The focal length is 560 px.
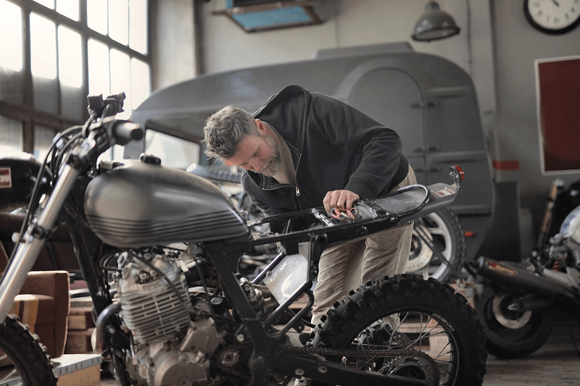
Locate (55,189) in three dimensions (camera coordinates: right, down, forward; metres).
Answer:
(-0.57, -0.01, 1.35)

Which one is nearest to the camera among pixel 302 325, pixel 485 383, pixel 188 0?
pixel 302 325

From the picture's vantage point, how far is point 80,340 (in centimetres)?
295

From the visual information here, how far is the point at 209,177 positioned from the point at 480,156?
2.18 m

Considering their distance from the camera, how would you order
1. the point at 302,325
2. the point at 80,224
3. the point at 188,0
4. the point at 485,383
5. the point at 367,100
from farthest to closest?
1. the point at 188,0
2. the point at 367,100
3. the point at 485,383
4. the point at 302,325
5. the point at 80,224

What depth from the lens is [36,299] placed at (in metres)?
2.56

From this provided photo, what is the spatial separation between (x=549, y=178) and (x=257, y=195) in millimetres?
6130

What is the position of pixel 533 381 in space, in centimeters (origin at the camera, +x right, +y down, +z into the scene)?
(117, 90, 268)

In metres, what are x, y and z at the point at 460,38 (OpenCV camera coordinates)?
(2.25, -2.04, 7.41)

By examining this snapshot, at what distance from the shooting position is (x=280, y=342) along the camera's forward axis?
5.10 ft

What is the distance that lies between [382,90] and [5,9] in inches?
156

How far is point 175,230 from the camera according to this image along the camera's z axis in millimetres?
1411

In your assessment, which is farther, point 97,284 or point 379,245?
point 379,245

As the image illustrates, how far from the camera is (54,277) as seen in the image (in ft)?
8.98

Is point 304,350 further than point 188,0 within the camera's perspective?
No

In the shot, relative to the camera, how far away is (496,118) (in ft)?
24.0

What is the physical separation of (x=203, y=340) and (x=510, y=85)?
695 cm

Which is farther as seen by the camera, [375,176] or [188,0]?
[188,0]

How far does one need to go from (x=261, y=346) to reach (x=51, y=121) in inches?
221

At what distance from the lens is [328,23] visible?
824 centimetres

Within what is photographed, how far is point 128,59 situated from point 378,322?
7.43 meters

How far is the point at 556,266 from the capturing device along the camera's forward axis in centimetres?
405

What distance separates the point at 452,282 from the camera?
12.5 feet
